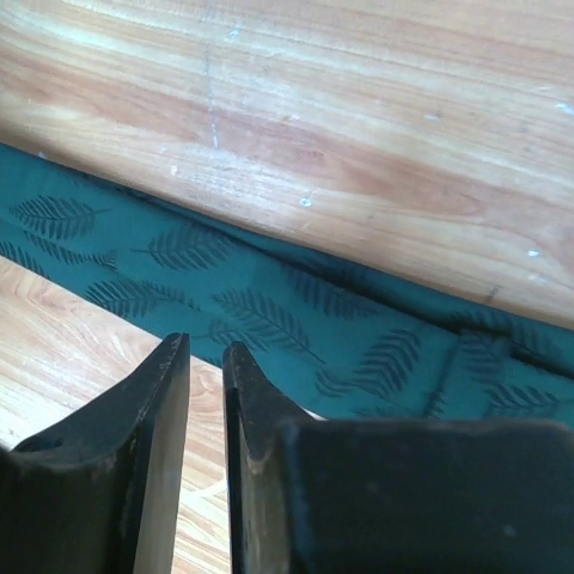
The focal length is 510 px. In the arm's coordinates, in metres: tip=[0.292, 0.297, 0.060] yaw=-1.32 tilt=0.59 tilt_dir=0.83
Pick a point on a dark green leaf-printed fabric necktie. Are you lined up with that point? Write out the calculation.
Dark green leaf-printed fabric necktie: pixel (376, 347)
Where the gripper would land: (243, 298)
Error right in the image ~ 0.046 m
Error up in the image ~ -0.010 m
Image right, in the arm's axes = (cos(yaw), sin(yaw)) = (cos(-1.32), sin(-1.32)) = (0.248, -0.969)
Image up, in the arm's axes = (-sin(yaw), cos(yaw)) = (0.969, 0.248)
Move = error right * image right + error up * image up = 0.046 * (0.248, -0.969) + (-0.010) * (0.969, 0.248) = (0.002, -0.047) m
New position = tip + move = (0.292, 0.297) + (0.002, -0.047) = (0.294, 0.250) m
Distance to move = sqrt(0.002**2 + (-0.047)**2) = 0.047 m
Lined up (within 0.02 m)? 0.047 >= 0.02, so no
